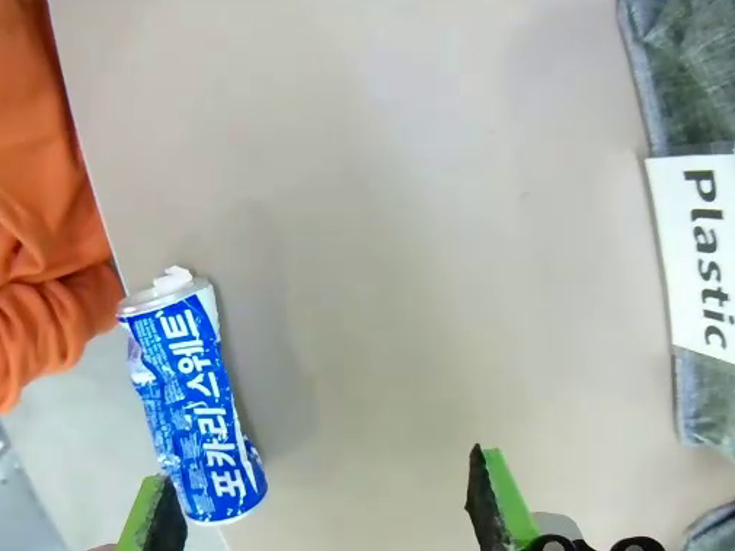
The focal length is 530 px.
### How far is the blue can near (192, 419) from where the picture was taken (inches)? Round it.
Its depth is about 10 in.

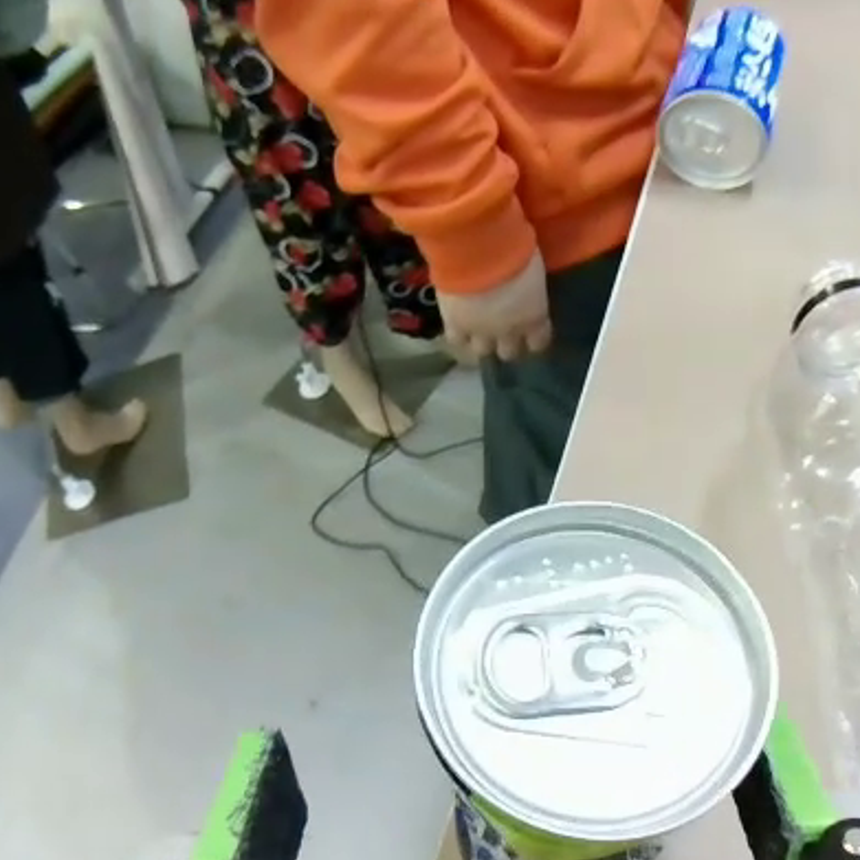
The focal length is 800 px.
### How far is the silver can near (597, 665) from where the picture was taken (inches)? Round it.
Its depth is about 4 in.

